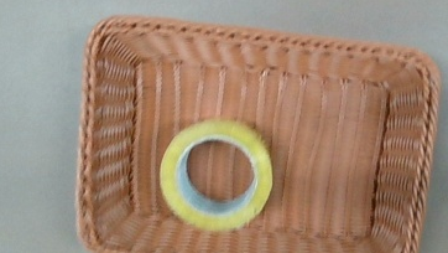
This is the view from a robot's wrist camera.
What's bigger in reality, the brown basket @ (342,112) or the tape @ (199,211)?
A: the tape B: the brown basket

B: the brown basket

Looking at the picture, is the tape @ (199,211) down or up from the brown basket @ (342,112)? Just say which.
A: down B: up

A: down

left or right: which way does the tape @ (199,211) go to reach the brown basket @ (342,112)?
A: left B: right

B: right

